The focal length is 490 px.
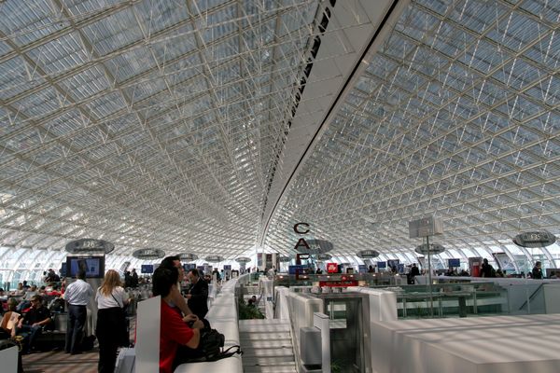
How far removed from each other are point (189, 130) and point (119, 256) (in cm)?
5280

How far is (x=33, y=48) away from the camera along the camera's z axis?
58.7 ft

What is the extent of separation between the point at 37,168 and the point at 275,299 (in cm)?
1813

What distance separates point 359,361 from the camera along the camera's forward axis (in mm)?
6555

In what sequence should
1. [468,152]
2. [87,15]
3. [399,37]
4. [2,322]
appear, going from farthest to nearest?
[468,152] > [399,37] > [87,15] > [2,322]

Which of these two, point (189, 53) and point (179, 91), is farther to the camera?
point (179, 91)

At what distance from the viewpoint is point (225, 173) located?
4544cm

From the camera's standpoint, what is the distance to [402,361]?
3.92m

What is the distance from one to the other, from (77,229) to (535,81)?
4450cm

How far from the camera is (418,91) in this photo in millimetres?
29562

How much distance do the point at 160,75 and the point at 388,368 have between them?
17.0m

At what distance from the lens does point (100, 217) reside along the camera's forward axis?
50031 mm

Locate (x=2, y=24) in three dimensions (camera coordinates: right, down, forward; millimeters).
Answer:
(-9472, -5524, 16875)

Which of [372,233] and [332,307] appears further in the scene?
[372,233]

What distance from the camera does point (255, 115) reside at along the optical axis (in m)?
27.3

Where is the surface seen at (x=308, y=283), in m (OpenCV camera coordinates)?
(1.22, 4.17, 21.17)

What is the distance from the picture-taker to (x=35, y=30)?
1434 cm

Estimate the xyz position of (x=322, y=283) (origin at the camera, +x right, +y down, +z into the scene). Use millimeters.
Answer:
(1583, 3600, 18438)

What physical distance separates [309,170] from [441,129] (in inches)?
809

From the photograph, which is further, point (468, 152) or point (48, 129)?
point (468, 152)

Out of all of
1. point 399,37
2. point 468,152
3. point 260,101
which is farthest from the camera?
point 468,152

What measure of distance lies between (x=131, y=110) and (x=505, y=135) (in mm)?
23970

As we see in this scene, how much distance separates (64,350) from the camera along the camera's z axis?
34.0ft
